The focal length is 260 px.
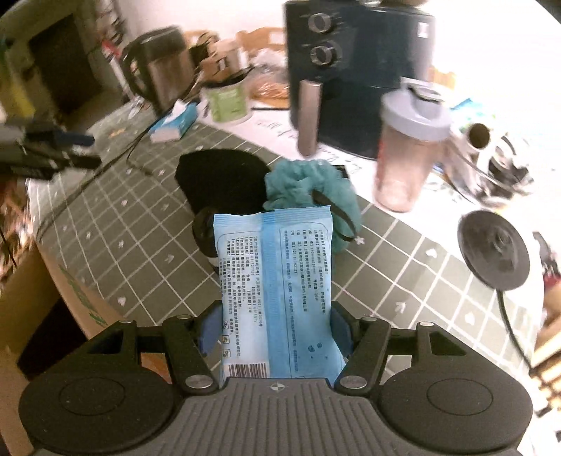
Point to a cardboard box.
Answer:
[31,281]

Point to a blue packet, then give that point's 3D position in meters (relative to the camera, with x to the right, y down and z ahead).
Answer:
(274, 281), at (-0.002, 0.021, 0.140)

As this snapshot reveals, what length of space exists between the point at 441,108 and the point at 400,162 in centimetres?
8.4

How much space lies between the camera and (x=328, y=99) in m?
0.36

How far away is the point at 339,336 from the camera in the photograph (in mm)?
115

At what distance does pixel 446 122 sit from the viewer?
0.689 ft

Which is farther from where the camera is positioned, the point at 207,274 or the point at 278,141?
the point at 278,141

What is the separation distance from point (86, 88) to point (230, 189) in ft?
14.41

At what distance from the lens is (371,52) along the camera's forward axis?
0.873ft

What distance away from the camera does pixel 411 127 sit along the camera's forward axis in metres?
0.22

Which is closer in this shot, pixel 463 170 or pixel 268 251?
pixel 268 251

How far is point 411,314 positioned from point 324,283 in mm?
194

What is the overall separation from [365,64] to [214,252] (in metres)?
0.32

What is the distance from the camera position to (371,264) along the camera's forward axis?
1.024 ft

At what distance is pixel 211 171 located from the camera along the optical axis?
300mm

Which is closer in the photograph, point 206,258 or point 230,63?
point 206,258

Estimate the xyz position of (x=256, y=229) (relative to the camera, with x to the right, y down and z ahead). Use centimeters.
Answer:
(-1.2, -0.7, 14.9)

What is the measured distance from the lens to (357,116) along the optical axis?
35.7 cm

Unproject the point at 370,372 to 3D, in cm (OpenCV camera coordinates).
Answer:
(2.6, 3.6, 6.3)
